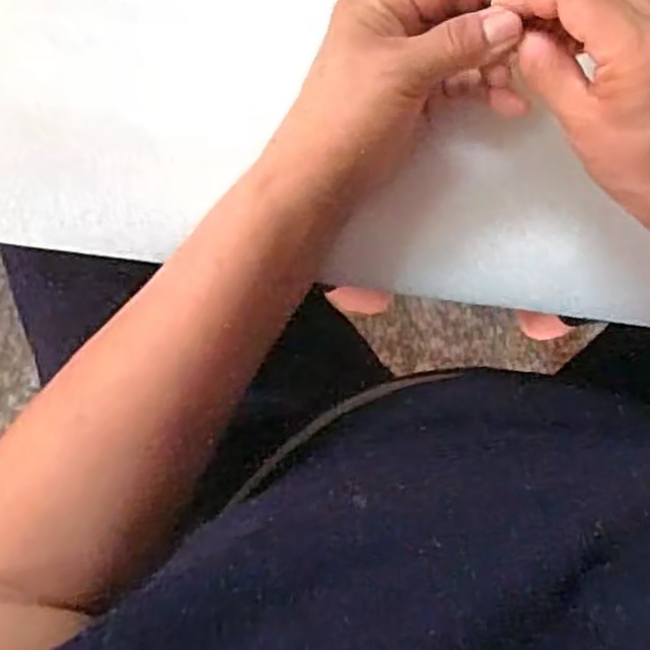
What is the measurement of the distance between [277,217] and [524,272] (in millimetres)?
130

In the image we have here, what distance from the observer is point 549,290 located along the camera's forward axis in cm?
36.5

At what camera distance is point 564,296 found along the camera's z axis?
1.196 ft

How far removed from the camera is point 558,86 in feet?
0.934

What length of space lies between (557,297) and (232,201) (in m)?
0.166

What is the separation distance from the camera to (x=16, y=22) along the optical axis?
1.175 ft

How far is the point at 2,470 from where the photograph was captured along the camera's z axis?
1.097ft

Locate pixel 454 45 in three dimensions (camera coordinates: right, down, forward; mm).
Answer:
(54, -117, 291)

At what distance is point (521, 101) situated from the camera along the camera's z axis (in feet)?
1.040

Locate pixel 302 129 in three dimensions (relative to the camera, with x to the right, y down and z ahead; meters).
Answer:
(-0.009, -0.083, 0.310)

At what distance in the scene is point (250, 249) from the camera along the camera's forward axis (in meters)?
0.321

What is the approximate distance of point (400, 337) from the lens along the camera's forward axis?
35.07 inches

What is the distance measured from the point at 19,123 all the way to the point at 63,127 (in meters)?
0.018

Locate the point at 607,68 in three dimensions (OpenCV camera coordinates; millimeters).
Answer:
(107, -97, 258)

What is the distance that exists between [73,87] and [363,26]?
151mm

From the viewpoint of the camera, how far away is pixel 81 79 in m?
0.368
